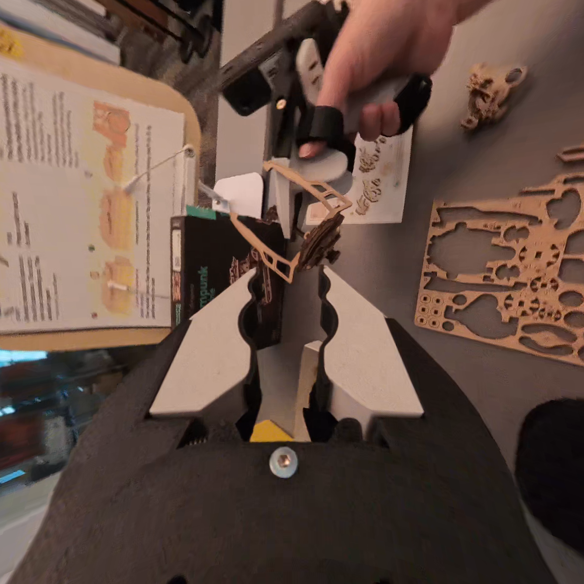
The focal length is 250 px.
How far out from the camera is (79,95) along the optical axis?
272 mm

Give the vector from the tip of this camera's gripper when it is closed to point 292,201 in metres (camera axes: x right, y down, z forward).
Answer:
(0.001, -0.064, 0.058)

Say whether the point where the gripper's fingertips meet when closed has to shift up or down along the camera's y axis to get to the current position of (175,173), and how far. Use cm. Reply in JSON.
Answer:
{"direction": "up", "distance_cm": 14.1}

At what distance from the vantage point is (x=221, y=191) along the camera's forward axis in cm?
51.1

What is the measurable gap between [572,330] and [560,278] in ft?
0.136

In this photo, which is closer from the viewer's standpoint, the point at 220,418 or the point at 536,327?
the point at 220,418

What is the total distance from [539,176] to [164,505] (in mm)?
307

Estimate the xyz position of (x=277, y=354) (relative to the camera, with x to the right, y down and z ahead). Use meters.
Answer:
(-0.026, 0.111, 0.433)

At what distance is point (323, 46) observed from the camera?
204 mm

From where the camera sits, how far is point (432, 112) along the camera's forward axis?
250 mm

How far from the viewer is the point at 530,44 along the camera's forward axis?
201mm

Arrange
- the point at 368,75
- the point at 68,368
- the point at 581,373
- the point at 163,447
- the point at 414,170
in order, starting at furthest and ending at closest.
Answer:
the point at 68,368 → the point at 414,170 → the point at 581,373 → the point at 368,75 → the point at 163,447

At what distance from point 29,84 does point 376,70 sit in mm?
344

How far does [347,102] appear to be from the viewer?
0.633 feet

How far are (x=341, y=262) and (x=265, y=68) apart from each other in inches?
8.58

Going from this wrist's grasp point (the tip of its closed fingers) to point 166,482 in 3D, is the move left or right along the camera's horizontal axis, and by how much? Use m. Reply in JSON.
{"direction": "left", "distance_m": 0.024}

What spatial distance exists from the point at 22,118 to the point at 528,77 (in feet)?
1.572

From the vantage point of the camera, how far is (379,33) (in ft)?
0.511

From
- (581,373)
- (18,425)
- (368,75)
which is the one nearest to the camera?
(368,75)

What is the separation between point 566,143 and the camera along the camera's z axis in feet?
0.626

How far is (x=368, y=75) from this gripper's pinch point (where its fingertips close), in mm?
149

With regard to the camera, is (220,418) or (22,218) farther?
(22,218)

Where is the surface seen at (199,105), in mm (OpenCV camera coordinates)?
(-718, -1449, 1899)

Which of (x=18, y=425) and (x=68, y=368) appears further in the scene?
(x=68, y=368)

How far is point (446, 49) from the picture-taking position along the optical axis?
0.553ft

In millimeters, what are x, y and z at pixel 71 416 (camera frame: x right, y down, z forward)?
(-2758, 1561, 3071)

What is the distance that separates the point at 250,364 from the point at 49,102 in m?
0.381
